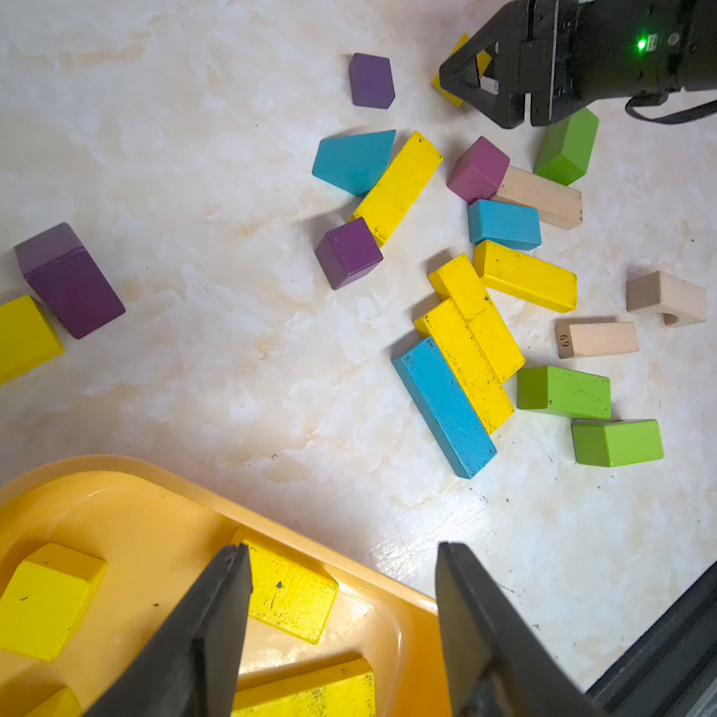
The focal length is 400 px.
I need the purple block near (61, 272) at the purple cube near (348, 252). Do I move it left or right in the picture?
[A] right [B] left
A
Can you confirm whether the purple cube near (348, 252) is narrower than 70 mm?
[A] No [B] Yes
B
